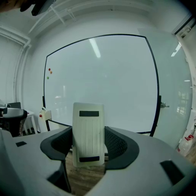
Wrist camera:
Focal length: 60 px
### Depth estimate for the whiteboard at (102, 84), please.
435 millimetres

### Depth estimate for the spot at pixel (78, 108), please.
96 millimetres

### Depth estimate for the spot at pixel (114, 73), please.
415 millimetres

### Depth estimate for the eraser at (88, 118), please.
96 millimetres

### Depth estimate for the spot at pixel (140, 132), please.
403 millimetres

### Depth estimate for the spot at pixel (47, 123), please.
601 millimetres

